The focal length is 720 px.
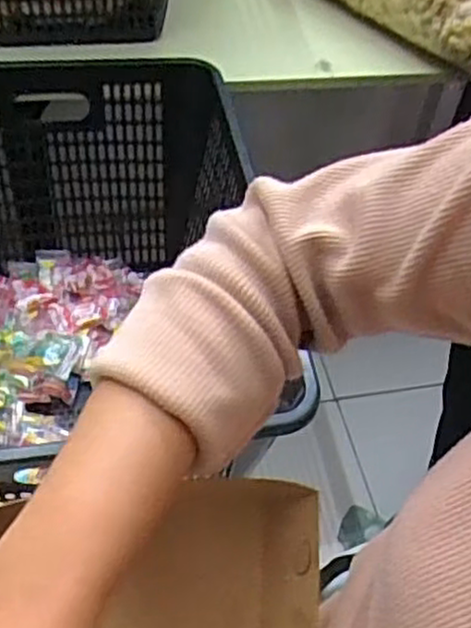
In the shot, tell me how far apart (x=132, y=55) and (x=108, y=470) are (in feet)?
2.692

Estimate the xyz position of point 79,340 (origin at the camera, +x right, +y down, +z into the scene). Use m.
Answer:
(-0.213, 0.038, 0.985)

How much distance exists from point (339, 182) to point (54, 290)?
0.780 meters

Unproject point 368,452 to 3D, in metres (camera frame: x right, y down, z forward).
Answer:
(0.252, 0.268, 1.355)

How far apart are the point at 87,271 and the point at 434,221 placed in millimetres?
851

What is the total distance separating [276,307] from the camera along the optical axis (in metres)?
0.315

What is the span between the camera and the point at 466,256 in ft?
0.895

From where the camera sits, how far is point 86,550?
246mm

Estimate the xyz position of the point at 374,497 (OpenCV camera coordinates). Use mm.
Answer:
(276, 367, 1405)

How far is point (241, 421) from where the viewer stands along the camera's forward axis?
30.7cm

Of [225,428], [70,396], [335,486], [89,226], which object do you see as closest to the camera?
[225,428]

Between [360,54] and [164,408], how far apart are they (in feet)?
2.831

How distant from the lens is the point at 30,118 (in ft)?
3.199

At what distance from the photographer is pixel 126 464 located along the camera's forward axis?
0.873 feet

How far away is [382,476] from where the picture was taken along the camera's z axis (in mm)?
1391

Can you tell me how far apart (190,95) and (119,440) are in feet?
2.532

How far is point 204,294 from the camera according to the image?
0.305 metres

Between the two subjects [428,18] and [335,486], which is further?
[335,486]

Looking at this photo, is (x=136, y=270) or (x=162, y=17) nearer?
(x=162, y=17)

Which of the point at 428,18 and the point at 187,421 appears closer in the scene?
the point at 187,421

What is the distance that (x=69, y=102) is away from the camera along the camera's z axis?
3.172ft

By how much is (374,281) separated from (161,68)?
75.0cm

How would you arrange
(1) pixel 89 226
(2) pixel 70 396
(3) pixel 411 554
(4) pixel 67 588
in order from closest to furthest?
(4) pixel 67 588 < (3) pixel 411 554 < (2) pixel 70 396 < (1) pixel 89 226
